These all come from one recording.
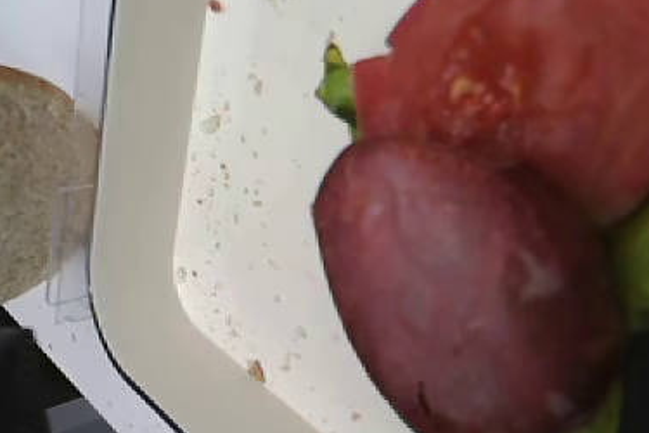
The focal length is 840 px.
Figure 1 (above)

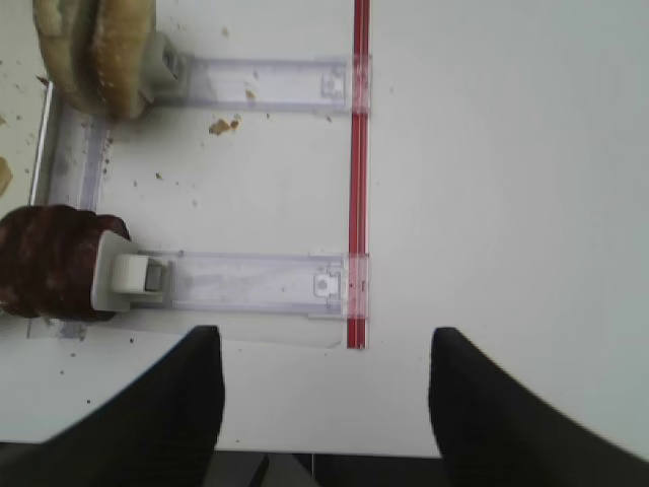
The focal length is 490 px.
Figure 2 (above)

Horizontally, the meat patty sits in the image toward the left.
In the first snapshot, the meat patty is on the right.
